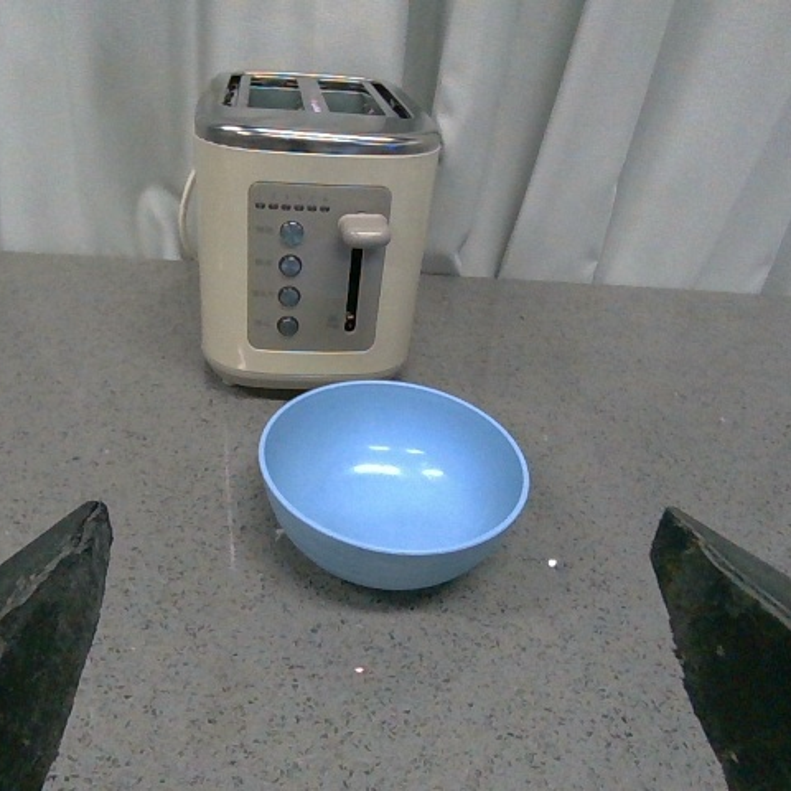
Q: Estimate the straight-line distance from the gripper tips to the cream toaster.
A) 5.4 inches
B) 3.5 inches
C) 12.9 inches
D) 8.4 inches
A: C
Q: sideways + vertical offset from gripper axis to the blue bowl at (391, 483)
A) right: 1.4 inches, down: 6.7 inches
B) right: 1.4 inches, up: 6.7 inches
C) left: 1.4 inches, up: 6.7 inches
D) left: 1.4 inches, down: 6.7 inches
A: A
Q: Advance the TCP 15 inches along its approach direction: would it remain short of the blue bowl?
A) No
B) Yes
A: A
